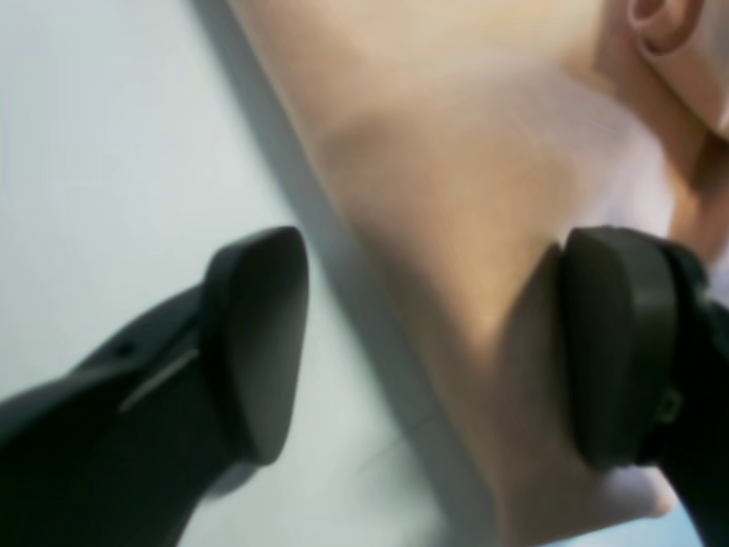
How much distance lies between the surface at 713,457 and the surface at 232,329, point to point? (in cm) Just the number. 7.1
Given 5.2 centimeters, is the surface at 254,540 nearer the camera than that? No.
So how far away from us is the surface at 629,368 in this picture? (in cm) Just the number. 7.2
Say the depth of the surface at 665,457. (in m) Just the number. 0.080
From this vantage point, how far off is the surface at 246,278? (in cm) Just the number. 8.9
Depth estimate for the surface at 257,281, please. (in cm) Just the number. 9.3
